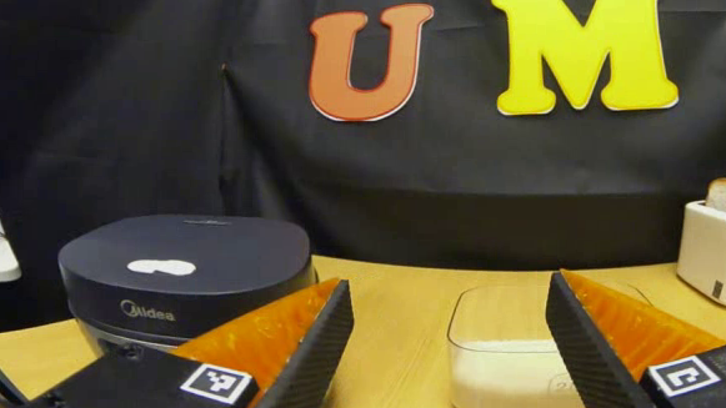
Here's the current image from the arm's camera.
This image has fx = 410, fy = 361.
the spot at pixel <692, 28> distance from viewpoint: 41.0 centimeters.
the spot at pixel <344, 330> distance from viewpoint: 15.8 centimeters.
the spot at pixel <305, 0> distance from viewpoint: 87.1 centimeters.
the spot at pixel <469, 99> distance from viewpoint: 67.5 centimeters.
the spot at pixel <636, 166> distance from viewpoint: 53.2 centimeters.
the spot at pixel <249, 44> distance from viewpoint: 92.6 centimeters.
